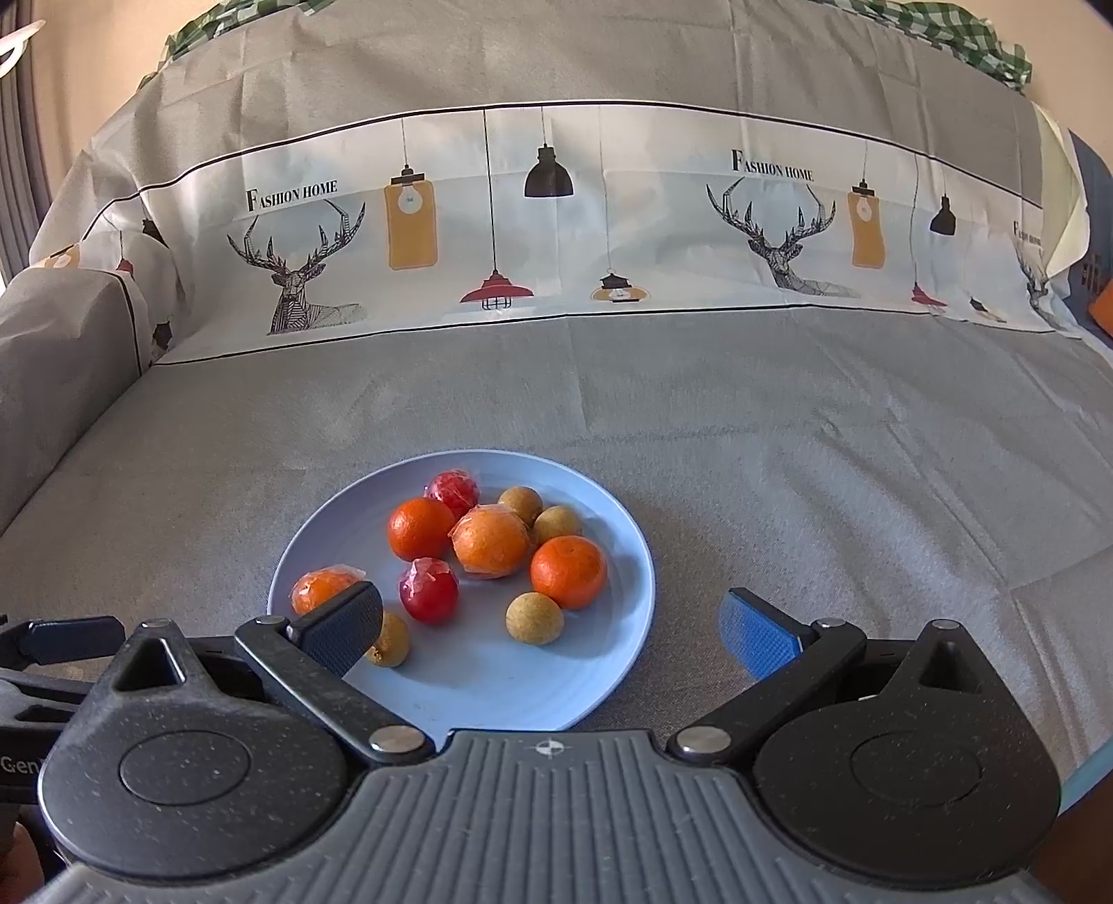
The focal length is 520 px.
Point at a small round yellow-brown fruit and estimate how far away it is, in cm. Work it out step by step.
Pixel: (554, 522)
Opposite edges: (533, 529), (578, 517)
Size in pixels = √((578 − 533)² + (529 − 517)²) = 47 px
Actual size ≈ 2.6 cm
Depth = focal length × actual size ÷ size in pixels = 520 × 2.6 ÷ 47 = 28.8 cm
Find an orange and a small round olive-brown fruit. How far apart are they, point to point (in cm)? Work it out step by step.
Orange: pixel (570, 566), depth ≈ 24.8 cm
Small round olive-brown fruit: pixel (535, 619), depth ≈ 23.5 cm
Difference across the image ≈ 2.9 cm
Depth difference = 24.8 − 23.5 = 1.3 cm
Distance = √(difference across the image² + depth difference²) = √(2.9² + 1.3²) = 3.2 cm
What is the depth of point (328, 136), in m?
0.504
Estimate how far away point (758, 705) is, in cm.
6.4
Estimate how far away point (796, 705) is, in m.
0.064
